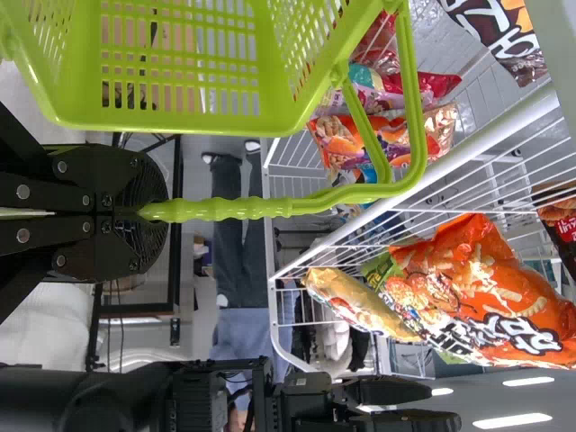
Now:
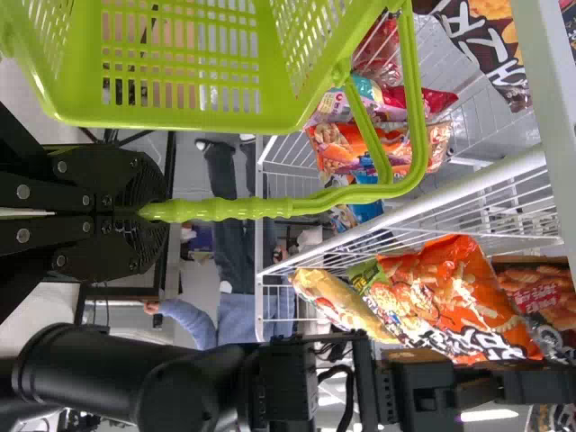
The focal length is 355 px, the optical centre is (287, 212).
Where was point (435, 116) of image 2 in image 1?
[439, 101]
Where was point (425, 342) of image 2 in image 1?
[447, 336]
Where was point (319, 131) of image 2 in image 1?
[320, 125]
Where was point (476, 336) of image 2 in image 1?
[501, 323]
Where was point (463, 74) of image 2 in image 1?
[466, 54]
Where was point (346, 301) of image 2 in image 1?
[362, 299]
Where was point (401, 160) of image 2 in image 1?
[407, 148]
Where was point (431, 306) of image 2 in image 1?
[450, 295]
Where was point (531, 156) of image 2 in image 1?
[543, 98]
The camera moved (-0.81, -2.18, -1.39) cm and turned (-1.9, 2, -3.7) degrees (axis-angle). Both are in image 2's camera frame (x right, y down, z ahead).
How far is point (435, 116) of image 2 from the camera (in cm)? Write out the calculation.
Same point in image 1: (439, 101)
Lens distortion: small
With the camera's turn undone = (439, 101) rotated by (1.9, -2, 3.7) degrees = (433, 99)
Parallax in y = 99 − 116 = -17 px
Pixels from centre = 99 − 212 = -113 px
Depth = (focal length × move down − pixels from centre × move ahead) / parallax = (355 × (-2.18) − (-113) × (-1.39)) / (-17) = (-773.9 − 157.07) / (-17) = -930.97 / (-17) = 54.8 cm
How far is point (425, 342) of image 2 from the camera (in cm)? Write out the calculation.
Same point in image 1: (447, 336)
Lens distortion: small
With the camera's turn undone = (447, 336) rotated by (1.9, -2, 3.7) degrees = (423, 331)
Parallax in y = 331 − 342 = -11 px
Pixels from centre = 331 − 212 = 119 px
Depth = (focal length × move down − pixels from centre × move ahead) / parallax = (355 × (-2.18) − 119 × (-1.39)) / (-11) = (-773.9 − (-165.41)) / (-11) = -608.49 / (-11) = 55.3 cm
